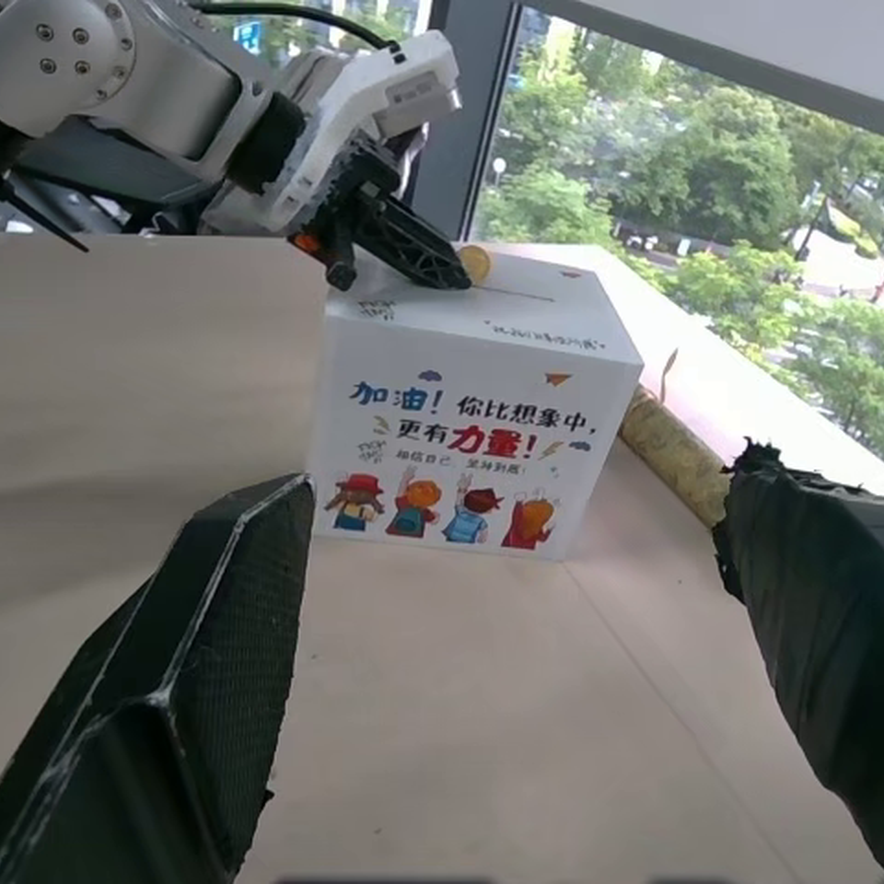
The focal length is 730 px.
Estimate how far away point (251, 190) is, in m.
0.35
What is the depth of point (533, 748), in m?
0.35
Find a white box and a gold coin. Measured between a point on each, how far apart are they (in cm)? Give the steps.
White box: at (470, 406), depth ≈ 39.6 cm
Gold coin: at (474, 258), depth ≈ 43.2 cm
Offset across the image ≈ 8.9 cm
Depth offset = 43.2 − 39.6 = 3.6 cm
Distance = √(offset across the image² + depth offset²) = √(8.9² + 3.6²) = 9.6 cm
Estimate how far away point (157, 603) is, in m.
0.07
